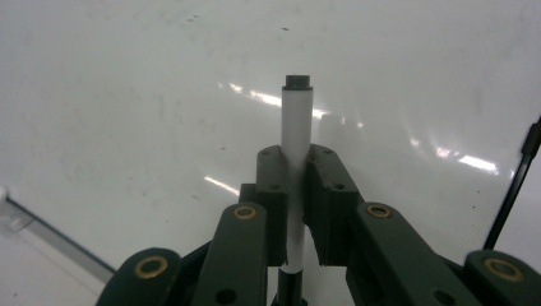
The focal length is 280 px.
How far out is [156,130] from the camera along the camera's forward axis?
0.160m

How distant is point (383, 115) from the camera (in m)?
0.122

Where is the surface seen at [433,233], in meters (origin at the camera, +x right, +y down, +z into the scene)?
(0.067, 0.034, 0.114)

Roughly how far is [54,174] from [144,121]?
83 mm

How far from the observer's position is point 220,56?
0.149 m

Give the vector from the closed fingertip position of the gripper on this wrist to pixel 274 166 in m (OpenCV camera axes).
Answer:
(-0.007, -0.002, -0.024)

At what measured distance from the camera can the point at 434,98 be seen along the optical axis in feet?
0.381

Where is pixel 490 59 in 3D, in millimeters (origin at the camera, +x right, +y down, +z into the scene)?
(89, -38, 111)

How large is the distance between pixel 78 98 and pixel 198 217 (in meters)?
0.117

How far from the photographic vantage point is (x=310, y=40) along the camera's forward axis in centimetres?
13.4

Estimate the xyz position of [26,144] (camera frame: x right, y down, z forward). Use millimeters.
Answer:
(-174, -6, 197)

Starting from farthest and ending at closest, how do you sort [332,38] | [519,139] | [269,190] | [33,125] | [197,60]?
[33,125]
[197,60]
[332,38]
[519,139]
[269,190]

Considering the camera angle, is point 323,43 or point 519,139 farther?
point 323,43

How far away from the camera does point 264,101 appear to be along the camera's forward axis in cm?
14.0

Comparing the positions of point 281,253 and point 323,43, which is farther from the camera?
point 323,43

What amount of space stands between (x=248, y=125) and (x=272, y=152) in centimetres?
4.7

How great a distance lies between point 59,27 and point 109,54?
53 mm

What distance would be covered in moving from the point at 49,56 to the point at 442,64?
0.242 meters

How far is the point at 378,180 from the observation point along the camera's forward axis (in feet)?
0.398

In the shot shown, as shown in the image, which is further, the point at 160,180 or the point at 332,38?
the point at 160,180

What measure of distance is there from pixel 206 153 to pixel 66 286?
0.478ft

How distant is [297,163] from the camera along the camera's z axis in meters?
0.094

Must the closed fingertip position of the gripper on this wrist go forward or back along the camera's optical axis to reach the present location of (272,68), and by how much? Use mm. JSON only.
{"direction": "forward", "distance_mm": 27}

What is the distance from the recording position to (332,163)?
88 millimetres

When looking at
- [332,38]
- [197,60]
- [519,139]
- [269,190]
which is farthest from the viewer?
[197,60]

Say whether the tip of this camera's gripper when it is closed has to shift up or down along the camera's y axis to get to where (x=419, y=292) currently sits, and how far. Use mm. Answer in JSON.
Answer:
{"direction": "down", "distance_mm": 17}

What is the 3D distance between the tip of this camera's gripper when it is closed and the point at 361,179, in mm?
34
